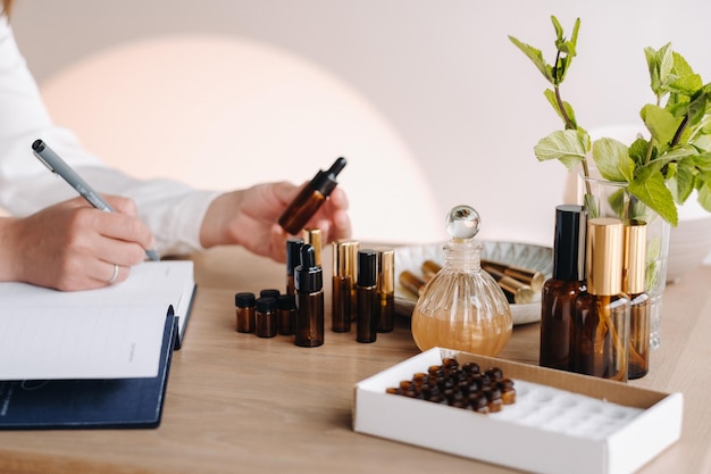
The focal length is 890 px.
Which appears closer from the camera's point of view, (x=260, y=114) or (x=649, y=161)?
(x=649, y=161)

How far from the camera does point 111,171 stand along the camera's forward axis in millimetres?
1466

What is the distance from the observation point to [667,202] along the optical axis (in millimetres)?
788

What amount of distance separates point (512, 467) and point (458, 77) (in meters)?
1.83

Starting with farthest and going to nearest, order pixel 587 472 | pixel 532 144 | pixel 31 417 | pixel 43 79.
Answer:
pixel 43 79 > pixel 532 144 > pixel 31 417 > pixel 587 472

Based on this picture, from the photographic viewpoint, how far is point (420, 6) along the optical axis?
7.78 feet

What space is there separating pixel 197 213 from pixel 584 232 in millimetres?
671

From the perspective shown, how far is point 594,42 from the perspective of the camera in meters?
2.23

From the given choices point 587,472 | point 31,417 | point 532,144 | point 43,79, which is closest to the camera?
point 587,472

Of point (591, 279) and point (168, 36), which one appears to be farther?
point (168, 36)

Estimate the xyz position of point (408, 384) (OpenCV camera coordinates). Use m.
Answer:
(0.04, 0.12, 0.73)

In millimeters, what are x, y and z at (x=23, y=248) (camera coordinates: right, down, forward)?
(-395, 13, 1059)

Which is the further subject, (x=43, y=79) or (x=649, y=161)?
(x=43, y=79)

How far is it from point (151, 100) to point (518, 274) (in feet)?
6.14

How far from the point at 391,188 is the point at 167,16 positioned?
83cm

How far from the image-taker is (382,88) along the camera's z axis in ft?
8.08

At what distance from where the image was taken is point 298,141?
2.60m

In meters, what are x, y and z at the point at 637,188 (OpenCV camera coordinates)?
(0.25, -0.04, 0.80)

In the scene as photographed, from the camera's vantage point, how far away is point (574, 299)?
2.71 feet

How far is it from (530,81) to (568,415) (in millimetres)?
1733

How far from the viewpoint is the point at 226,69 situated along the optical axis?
2.61m

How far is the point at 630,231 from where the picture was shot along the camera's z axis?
0.79 metres

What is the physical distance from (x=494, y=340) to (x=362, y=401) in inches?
8.2
